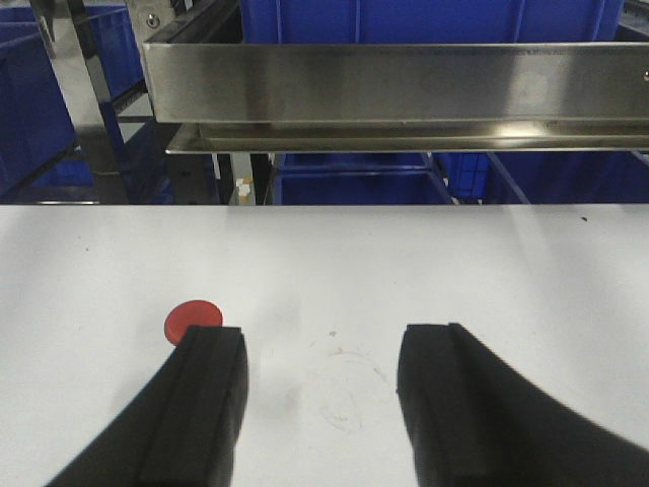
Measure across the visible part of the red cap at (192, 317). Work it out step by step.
Physical span ≈ 3.6 cm
Endpoints: (164, 330), (217, 307)
Apparent span = √((217 − 164)² + (330 − 307)²) = 58 px
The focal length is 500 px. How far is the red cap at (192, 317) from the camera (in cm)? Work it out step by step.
Depth = focal length × physical span / apparent span = 500 × 3.6 / 58 = 31.0 cm
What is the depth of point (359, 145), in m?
0.501
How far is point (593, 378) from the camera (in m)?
0.392
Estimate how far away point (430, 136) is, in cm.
50.3
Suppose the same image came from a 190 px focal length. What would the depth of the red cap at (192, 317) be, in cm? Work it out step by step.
Depth = focal length × physical span / apparent span = 190 × 3.6 / 58 = 11.8 cm
